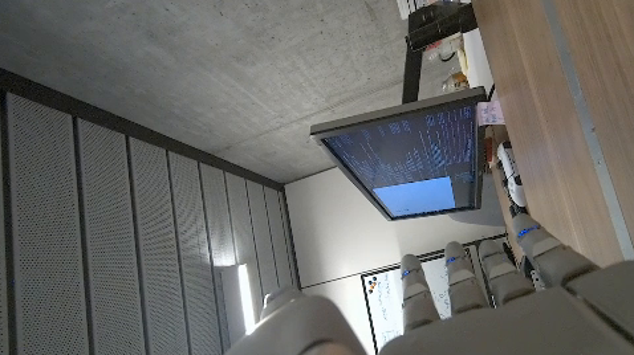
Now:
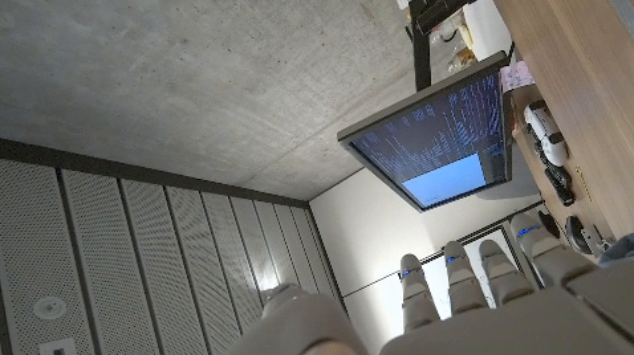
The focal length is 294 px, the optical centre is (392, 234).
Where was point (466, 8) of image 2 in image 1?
[464, 35]
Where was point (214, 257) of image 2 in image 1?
[169, 223]
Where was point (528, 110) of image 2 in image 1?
[501, 147]
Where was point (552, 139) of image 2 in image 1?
[517, 180]
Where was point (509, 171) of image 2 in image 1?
[479, 200]
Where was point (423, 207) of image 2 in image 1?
[393, 216]
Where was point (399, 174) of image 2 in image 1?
[371, 180]
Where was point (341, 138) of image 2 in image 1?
[314, 132]
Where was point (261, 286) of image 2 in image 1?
[216, 262]
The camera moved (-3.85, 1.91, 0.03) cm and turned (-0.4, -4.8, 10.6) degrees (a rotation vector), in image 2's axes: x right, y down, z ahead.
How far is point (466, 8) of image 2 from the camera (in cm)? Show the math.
In image 1: (464, 35)
Lens distortion: small, but non-square pixels can throw off triangulation
Estimated depth ≈ 106.9 cm
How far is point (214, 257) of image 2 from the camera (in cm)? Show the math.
In image 1: (169, 223)
Lens distortion: small
Corrected for the turn = (169, 223) rotated by (0.4, 4.8, -10.6) degrees = (207, 258)
Disparity in x = 207 - 214 = -7 px, too small to triangulate
Estimated depth ≈ 164.1 cm
